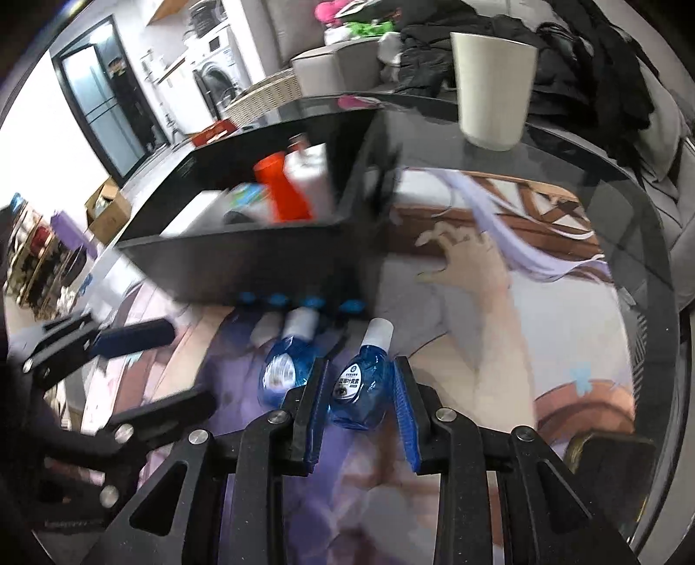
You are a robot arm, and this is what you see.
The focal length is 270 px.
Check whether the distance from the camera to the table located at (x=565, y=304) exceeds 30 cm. no
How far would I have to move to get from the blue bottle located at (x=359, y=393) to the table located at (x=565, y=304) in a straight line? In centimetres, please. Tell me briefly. The distance is about 13.5 cm.
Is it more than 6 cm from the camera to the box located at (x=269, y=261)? yes
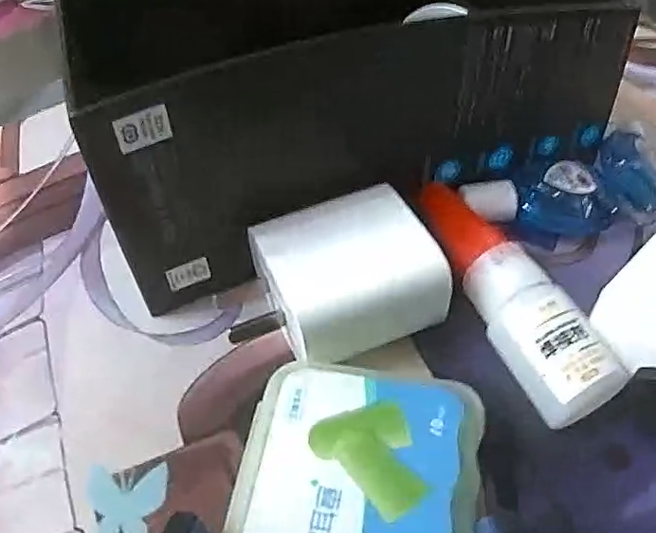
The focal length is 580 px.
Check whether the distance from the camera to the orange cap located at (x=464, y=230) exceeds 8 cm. yes
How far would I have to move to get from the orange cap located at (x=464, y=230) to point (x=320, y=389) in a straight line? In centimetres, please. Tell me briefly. The distance is about 6.8 cm.
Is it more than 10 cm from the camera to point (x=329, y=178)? yes
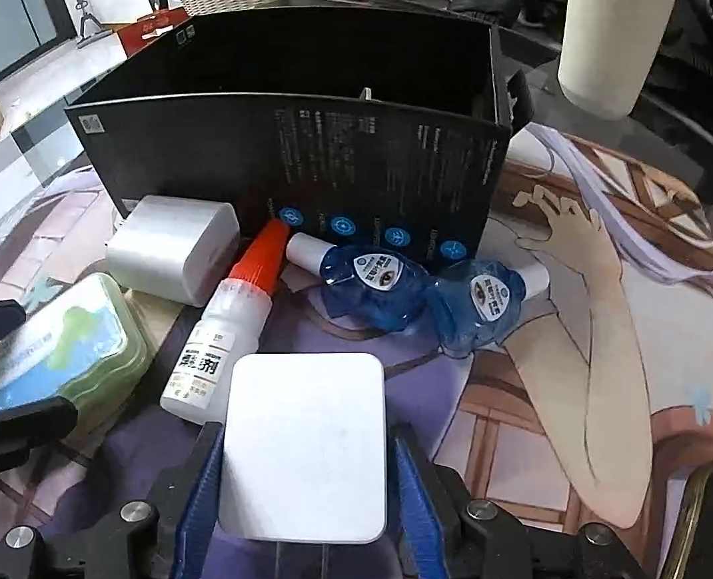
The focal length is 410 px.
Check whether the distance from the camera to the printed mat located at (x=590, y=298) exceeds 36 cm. no
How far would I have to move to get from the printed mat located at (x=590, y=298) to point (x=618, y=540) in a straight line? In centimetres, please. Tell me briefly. The distance is about 12.2 cm.
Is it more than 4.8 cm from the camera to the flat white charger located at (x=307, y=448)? yes
